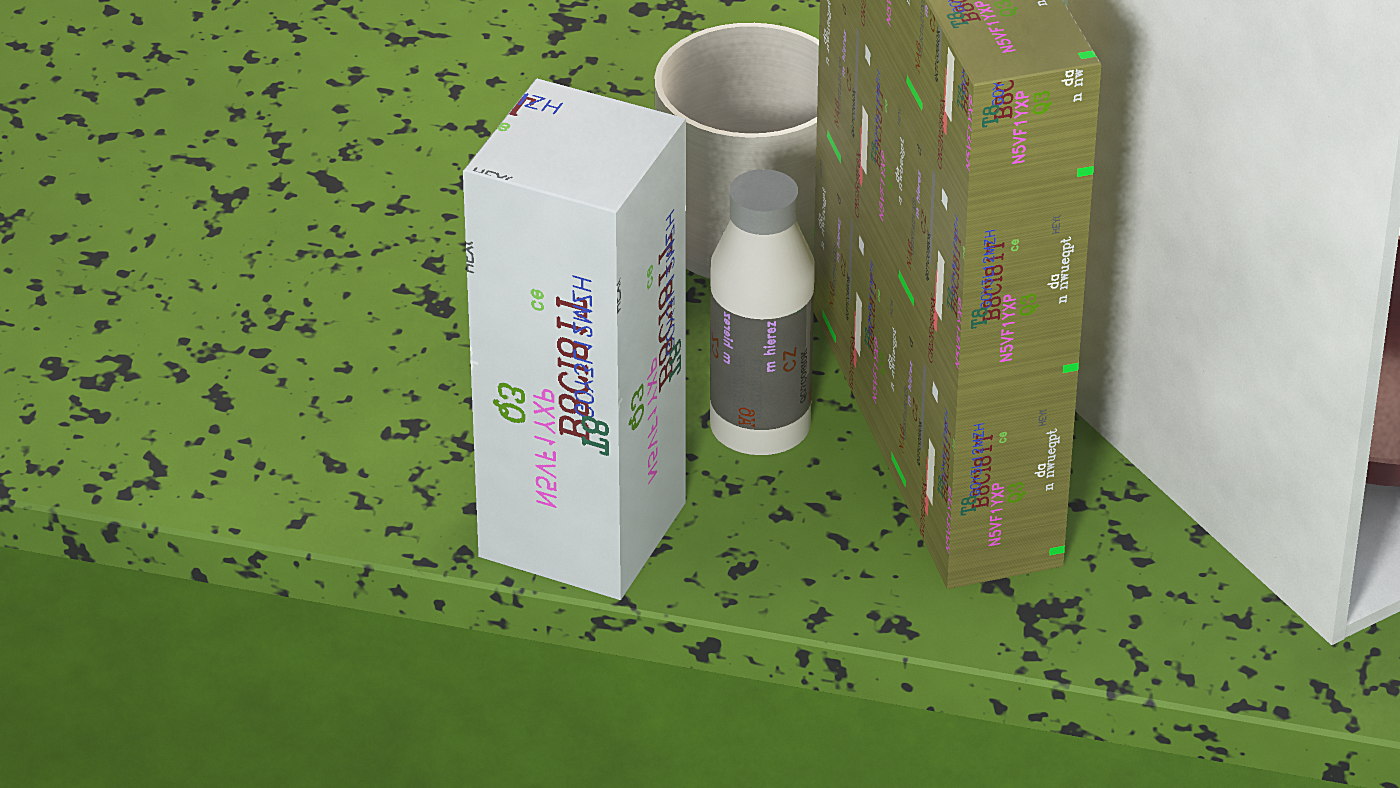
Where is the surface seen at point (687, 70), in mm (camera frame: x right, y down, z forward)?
(-6, -154, 2092)

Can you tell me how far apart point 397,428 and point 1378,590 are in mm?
447

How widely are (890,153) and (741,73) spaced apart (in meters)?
0.240

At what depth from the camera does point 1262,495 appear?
6.230 feet

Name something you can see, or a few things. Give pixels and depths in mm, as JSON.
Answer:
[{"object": "box", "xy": [959, 259], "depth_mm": 1808}]

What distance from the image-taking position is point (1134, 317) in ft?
6.355

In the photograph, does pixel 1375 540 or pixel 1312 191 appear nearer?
pixel 1312 191

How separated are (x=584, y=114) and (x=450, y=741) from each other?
3.740 feet

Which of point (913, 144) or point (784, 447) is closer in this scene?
point (913, 144)

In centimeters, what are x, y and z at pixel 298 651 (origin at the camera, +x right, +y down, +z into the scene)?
(-27.1, 17.4, 296.9)

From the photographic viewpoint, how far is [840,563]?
1.933 metres

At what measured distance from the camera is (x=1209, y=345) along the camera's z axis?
189.2 centimetres

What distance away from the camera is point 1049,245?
5.933ft

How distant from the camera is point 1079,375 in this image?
78.61 inches

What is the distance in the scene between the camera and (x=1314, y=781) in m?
2.879

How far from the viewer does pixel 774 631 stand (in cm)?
190.0

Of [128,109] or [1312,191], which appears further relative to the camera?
[128,109]

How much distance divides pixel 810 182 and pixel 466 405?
0.193 m
